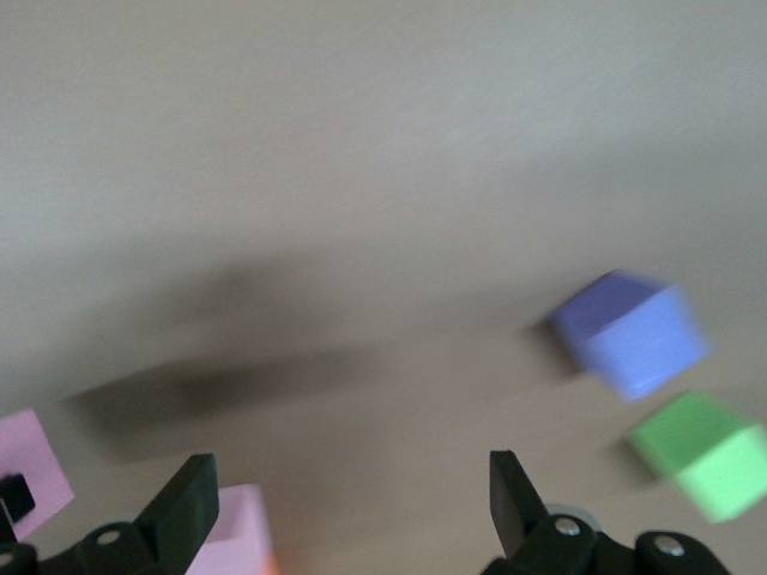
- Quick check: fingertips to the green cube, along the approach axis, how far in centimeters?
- Something like 16.5 centimetres.
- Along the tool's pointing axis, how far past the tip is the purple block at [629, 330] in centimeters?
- Close to 13.8 centimetres.
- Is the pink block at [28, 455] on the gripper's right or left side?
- left
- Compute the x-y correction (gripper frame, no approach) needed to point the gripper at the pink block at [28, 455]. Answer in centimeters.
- The sideways and vertical offset from the gripper's axis to the pink block at [28, 455] is 17.7 centimetres to the left and 3.6 centimetres down.
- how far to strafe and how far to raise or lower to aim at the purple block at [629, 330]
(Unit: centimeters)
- Roughly 17.0 centimetres to the right and 1.7 centimetres up.
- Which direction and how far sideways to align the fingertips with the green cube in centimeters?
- Roughly 24.3 centimetres to the right.
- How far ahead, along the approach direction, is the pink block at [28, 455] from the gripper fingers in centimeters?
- Around 7.5 centimetres to go.
